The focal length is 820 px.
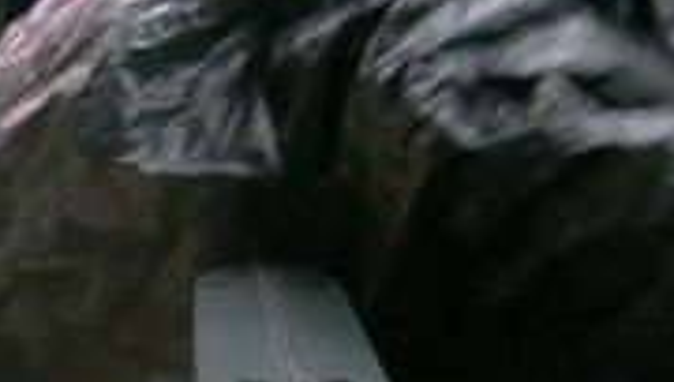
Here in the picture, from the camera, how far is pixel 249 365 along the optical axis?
8.5 cm

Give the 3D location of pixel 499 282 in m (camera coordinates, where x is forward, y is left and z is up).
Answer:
(0.101, -0.019, -0.011)

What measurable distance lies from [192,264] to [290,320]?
3.2cm

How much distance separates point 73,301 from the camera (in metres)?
0.13

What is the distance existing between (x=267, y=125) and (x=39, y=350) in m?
0.06

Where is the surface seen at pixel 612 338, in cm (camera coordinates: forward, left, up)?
(9.9, -3.1, -1.7)

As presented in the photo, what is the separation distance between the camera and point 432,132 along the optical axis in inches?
3.81

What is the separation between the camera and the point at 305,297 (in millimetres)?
105

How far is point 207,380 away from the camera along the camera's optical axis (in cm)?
8.1

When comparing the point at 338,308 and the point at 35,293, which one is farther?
the point at 35,293

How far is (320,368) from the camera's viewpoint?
8.5 cm

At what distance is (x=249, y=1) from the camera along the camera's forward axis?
121 mm

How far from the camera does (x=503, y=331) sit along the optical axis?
0.10m

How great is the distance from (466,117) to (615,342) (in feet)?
0.10

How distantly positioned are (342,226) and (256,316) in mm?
26

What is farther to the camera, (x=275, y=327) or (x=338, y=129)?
(x=338, y=129)

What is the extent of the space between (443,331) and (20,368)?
81 millimetres

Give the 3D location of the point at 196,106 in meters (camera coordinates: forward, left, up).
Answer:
(0.115, 0.020, 0.012)

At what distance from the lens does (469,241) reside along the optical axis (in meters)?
0.10

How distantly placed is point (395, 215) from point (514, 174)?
0.050 feet

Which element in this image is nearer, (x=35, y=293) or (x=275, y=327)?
(x=275, y=327)
